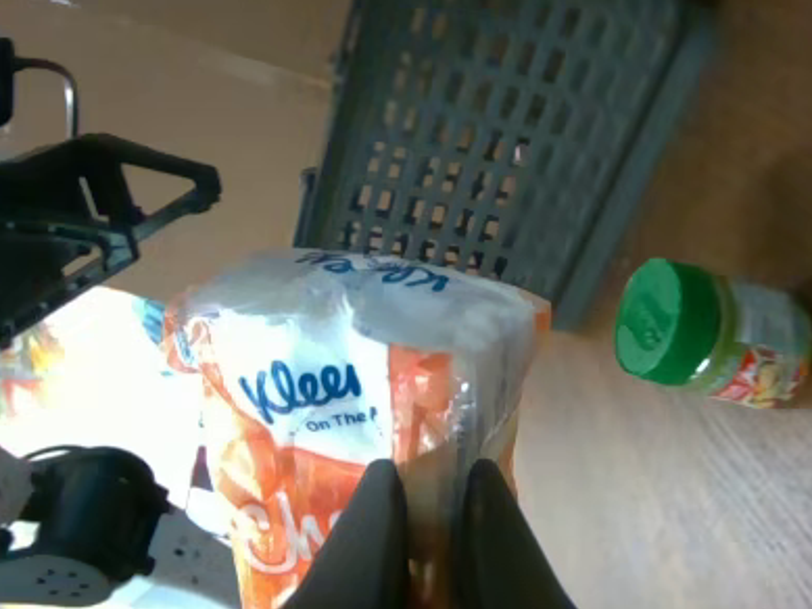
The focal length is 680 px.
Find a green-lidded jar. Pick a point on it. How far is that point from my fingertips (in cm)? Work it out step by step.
Where the fingertips would meet: pixel (424, 496), depth ≈ 9.5 cm
Green-lidded jar: pixel (712, 334), depth ≈ 33.6 cm
Forward = object depth - fingertip depth = 33.6 - 9.5 = 24.1 cm
Right of the fingertips ≈ 14.3 cm
Down from the fingertips ≈ 0.8 cm
Straight-line distance = √(forward² + right² + down²) = √(24.1² + 14.3² + 0.8²) = 28.0 cm
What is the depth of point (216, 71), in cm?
92.8
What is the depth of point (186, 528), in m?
0.499
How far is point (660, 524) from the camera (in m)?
0.441
